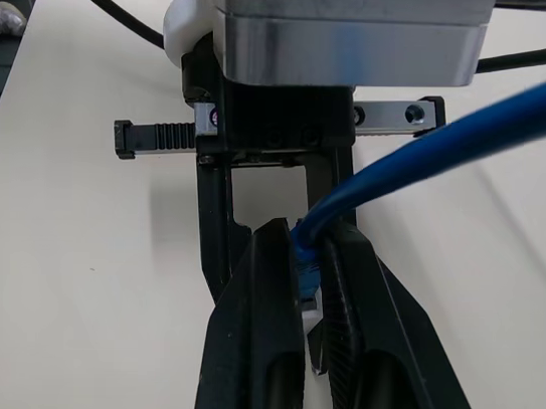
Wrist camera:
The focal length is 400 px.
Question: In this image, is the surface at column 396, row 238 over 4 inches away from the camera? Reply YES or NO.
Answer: YES.

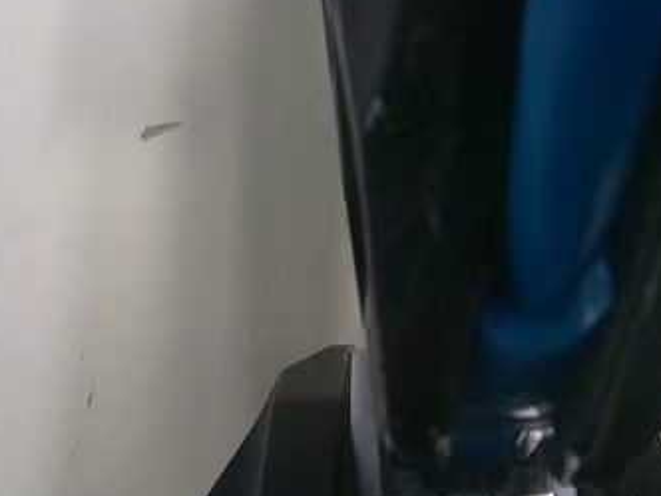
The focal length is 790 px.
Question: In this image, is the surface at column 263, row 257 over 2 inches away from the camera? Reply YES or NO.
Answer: YES.

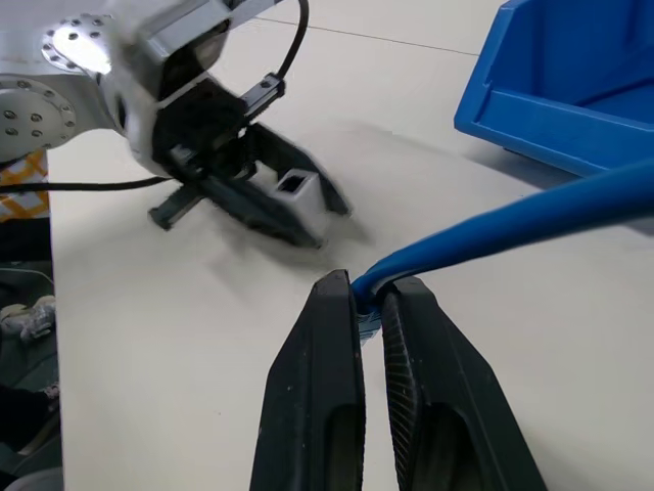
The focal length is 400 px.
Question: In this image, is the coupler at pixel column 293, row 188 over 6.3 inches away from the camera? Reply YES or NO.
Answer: YES.

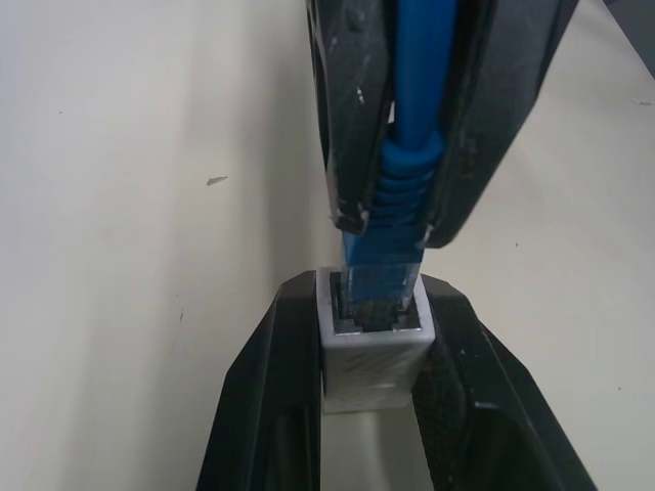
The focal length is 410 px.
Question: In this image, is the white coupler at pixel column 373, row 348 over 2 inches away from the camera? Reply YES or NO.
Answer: YES.

